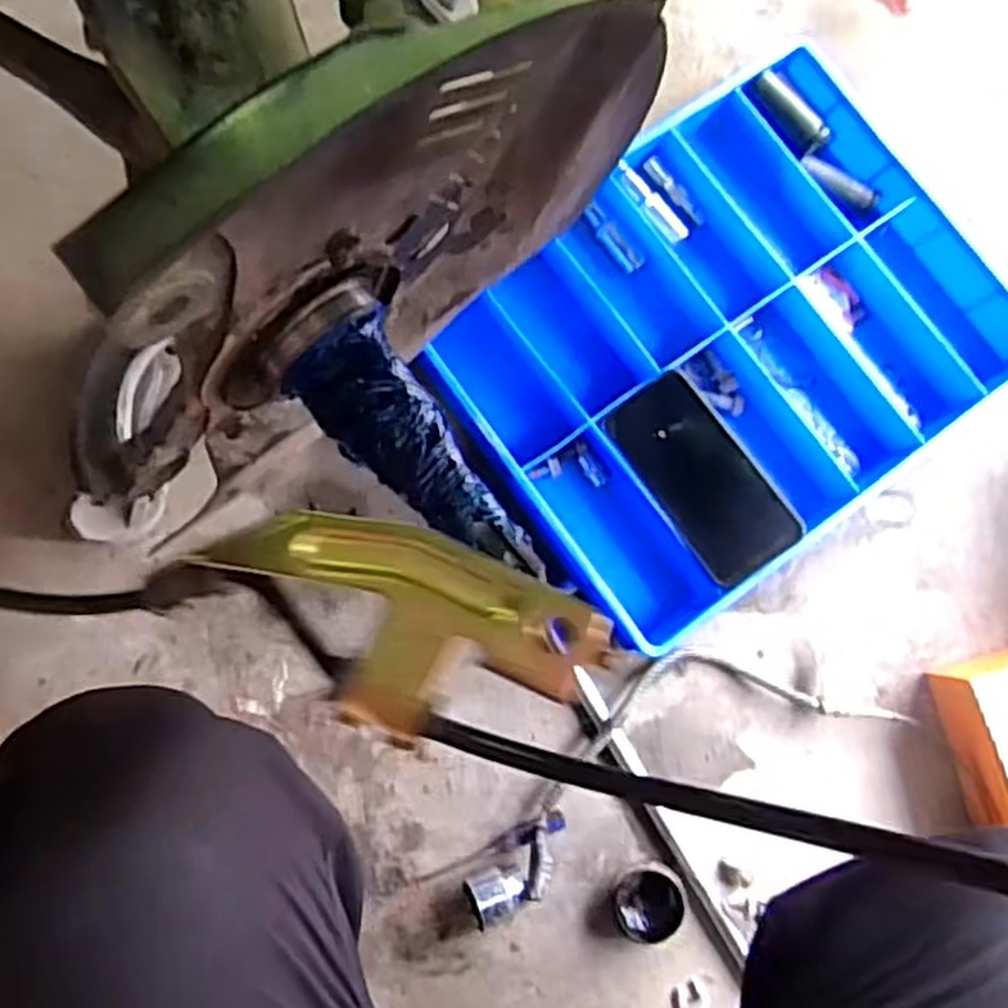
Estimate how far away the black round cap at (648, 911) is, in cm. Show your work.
Endpoints: (648, 867), (648, 945)
Physical size ≈ 6.1 cm
Size in the image = 945 - 867 = 78 px
Focal length ≈ 900 px
Depth = focal length × physical size / size in the image = 900 × 6.1 / 78 = 70.4 cm
